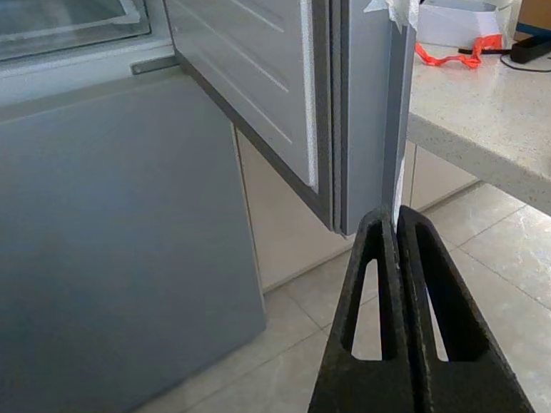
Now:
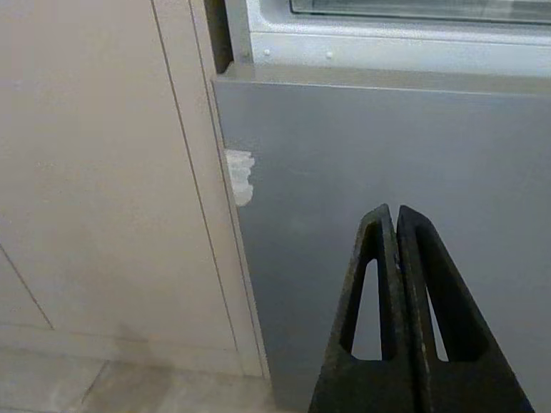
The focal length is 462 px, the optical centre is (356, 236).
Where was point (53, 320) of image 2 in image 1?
hidden
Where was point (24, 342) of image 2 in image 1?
out of view
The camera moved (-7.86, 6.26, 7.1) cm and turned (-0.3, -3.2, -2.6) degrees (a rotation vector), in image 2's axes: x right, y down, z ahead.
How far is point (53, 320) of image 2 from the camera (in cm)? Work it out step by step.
Match in image 1: hidden, so can't triangulate
Depth ≈ 104.3 cm
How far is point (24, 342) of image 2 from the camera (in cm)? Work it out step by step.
Match in image 1: out of view, so can't triangulate
Depth ≈ 111.8 cm
